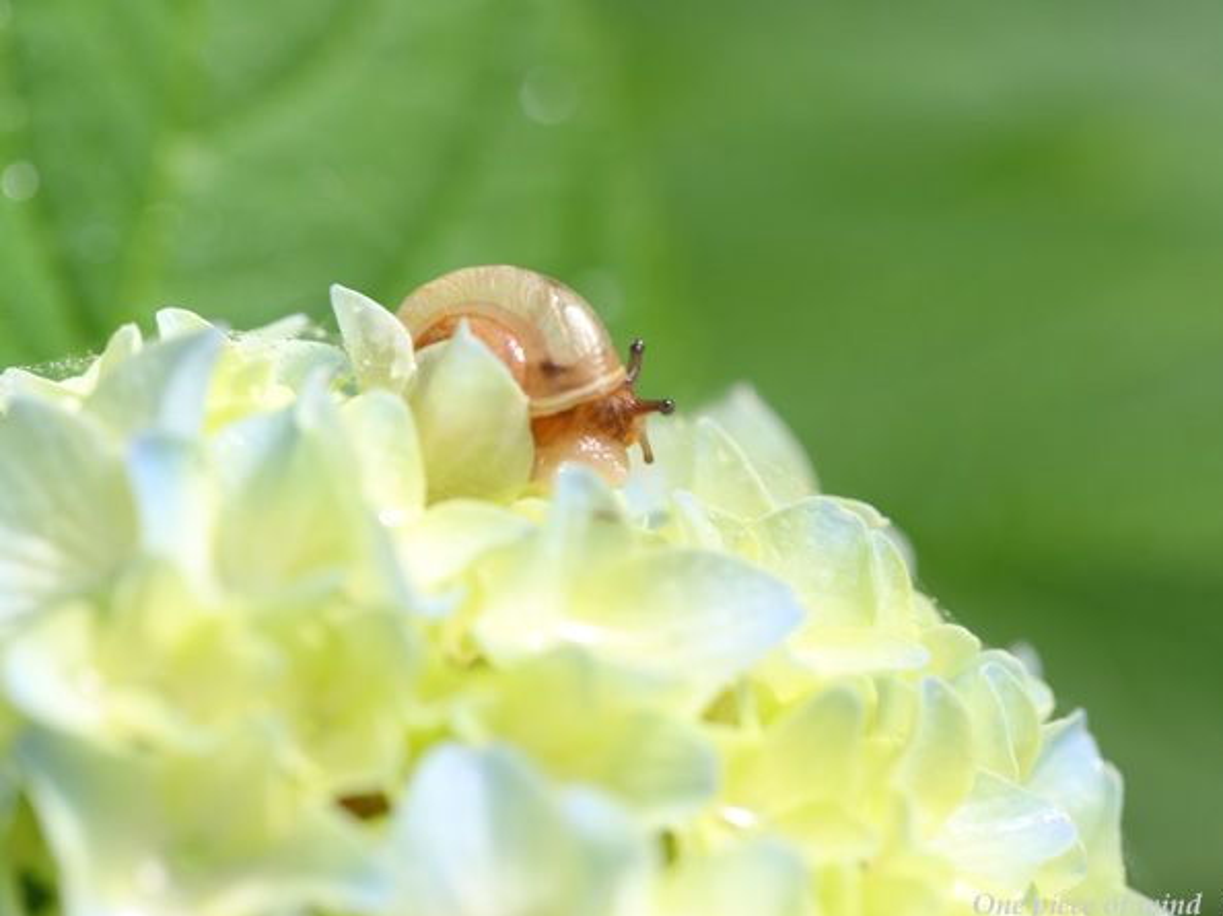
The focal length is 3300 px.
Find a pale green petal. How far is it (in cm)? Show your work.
Position in the image: (629, 597)
Edges: (484, 565), (789, 630)
Size in the image = sqrt((789 - 484)^2 + (630 - 565)^2) = 312 px
Actual size ≈ 1.4 cm
Distance = focal length * actual size / size in the image = 3300 * 1.4 / 312 = 14.8 cm
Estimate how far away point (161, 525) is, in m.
0.139
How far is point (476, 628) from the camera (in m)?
0.144
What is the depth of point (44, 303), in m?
0.196
